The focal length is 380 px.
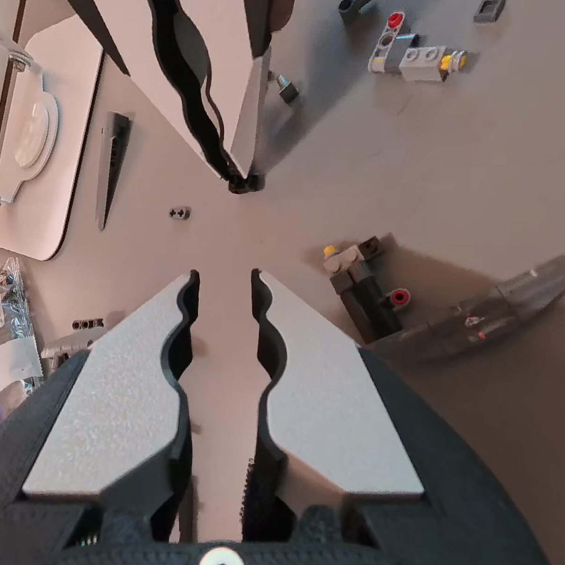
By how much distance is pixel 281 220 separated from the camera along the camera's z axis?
0.666 feet

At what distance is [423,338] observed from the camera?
5.82 inches

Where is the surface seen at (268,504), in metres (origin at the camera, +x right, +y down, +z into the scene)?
(-0.008, 0.109, 0.175)

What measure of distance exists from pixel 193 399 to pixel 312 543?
0.558 ft

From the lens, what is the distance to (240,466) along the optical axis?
7.44 inches

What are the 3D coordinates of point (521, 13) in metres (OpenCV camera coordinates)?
(0.087, -0.100, 0.168)

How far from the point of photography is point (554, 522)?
5.21 inches

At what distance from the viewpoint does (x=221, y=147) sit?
0.183 meters

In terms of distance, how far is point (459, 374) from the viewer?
15.3cm

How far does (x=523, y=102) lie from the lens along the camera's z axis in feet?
0.529

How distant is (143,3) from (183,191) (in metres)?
0.111

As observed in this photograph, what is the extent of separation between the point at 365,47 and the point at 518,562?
206 mm

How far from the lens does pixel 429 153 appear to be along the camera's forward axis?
6.84 inches

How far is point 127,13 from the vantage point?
5.79 inches

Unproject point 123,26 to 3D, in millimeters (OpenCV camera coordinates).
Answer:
(-66, -101, 151)
